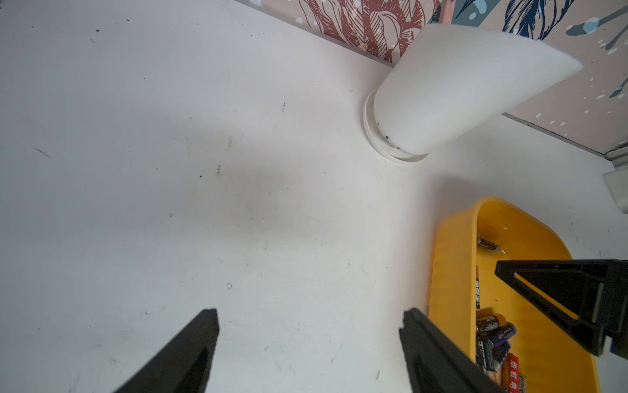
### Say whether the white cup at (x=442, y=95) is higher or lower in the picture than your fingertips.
Higher.

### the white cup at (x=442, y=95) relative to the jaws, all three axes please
13.0 cm to the right; 7.0 cm up; 17.3 cm forward.

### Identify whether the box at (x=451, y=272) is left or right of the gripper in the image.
Right.

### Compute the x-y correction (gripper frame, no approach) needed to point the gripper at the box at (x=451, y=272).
15.4 cm to the right; 9.3 cm down.

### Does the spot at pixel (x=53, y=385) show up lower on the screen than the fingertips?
Yes.

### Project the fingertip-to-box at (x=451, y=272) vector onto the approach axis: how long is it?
11.5 cm.

